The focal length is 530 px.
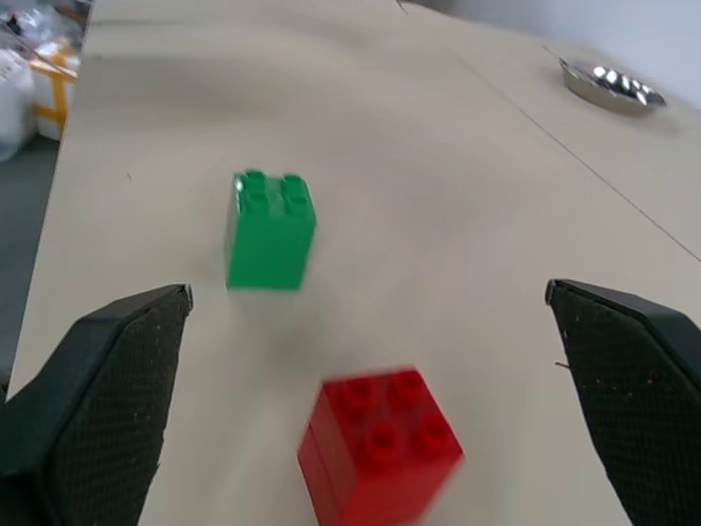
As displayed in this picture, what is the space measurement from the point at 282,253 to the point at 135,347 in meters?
0.14

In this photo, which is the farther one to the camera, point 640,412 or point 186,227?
point 186,227

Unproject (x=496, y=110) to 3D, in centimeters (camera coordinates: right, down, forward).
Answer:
(14.2, -15.0, 50.8)

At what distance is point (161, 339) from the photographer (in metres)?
0.09

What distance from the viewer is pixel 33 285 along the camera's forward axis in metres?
0.20

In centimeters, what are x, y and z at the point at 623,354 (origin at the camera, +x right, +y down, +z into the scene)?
(4.1, 1.4, 7.9)

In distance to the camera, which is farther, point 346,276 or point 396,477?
point 346,276

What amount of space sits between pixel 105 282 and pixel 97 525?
162 mm

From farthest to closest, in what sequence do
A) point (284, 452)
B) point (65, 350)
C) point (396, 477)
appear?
point (284, 452), point (396, 477), point (65, 350)

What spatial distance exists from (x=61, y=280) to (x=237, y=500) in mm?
113

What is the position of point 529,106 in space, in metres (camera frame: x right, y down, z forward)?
(0.190, -0.166, 0.550)

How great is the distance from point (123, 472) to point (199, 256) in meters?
0.17

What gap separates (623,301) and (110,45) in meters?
0.42

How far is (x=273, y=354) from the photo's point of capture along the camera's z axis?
20.2 centimetres

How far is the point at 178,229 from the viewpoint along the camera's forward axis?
245 mm

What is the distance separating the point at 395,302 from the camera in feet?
0.80

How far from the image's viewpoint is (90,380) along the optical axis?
0.210 feet

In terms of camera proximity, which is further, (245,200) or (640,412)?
(245,200)

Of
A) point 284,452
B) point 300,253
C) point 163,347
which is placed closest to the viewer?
point 163,347

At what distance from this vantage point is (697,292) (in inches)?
12.76

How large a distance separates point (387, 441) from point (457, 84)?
483mm

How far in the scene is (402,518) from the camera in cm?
15.6

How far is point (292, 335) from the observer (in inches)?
8.37
